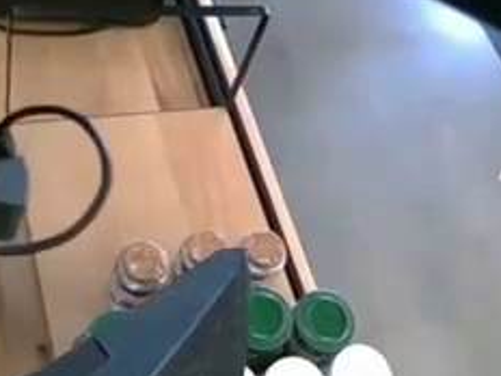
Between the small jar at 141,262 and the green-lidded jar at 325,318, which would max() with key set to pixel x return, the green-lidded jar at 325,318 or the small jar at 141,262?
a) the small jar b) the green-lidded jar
b

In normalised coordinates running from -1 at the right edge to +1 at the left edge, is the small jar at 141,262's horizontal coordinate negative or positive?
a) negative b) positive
b

